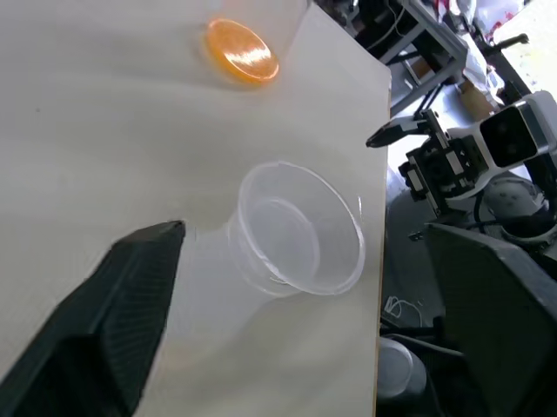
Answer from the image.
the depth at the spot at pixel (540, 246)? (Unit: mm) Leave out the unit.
372
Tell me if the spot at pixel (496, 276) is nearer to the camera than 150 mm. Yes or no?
Yes.
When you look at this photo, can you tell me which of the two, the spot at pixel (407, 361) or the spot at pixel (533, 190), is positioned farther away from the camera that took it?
spot at pixel (407, 361)
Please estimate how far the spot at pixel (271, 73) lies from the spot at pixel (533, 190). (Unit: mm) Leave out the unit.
330
